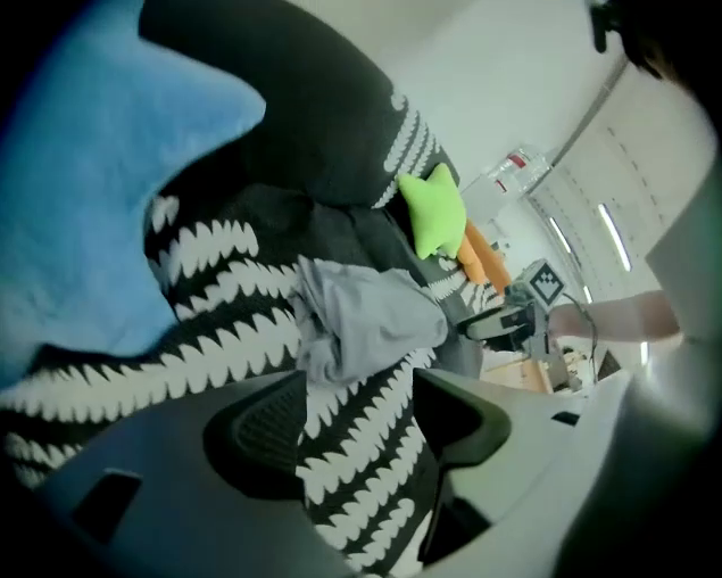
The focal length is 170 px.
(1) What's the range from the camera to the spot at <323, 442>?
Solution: It's roughly 12.3 cm from the lens.
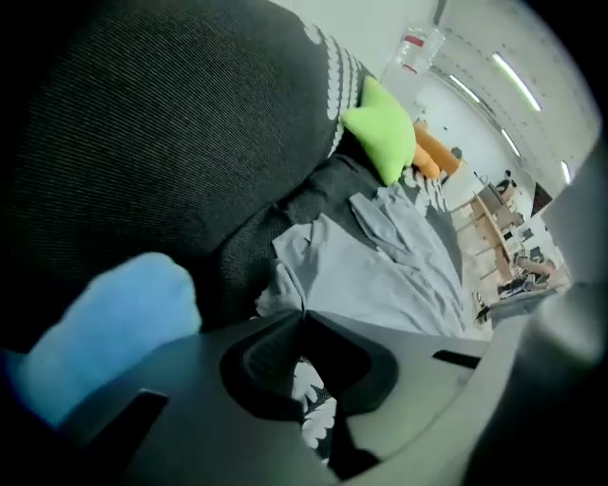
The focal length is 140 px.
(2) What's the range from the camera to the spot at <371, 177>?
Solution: It's roughly 36.5 cm from the lens.
